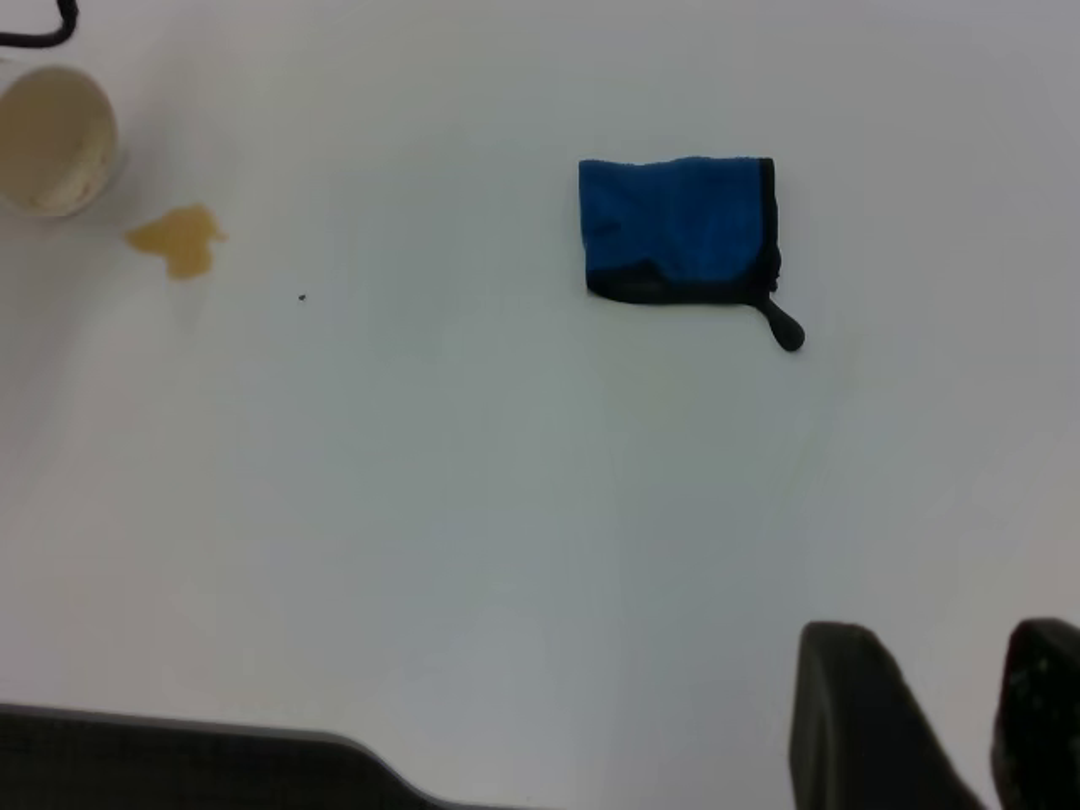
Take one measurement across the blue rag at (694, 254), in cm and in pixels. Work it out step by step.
Actual size ≈ 11.1 cm
Opposite edges: (586, 258), (779, 252)
Size in the image = sqrt((779 - 586)^2 + (258 - 252)^2) = 193 px
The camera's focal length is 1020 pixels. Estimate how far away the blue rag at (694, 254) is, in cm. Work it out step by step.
Distance from the camera = focal length * actual size / size in the image = 1020 * 11.1 / 193 = 58.7 cm
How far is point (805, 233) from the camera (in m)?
0.615
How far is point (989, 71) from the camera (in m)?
0.687
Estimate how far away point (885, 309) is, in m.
0.586
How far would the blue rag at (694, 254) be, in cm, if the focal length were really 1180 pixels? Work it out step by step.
Distance from the camera = focal length * actual size / size in the image = 1180 * 11.1 / 193 = 67.9 cm
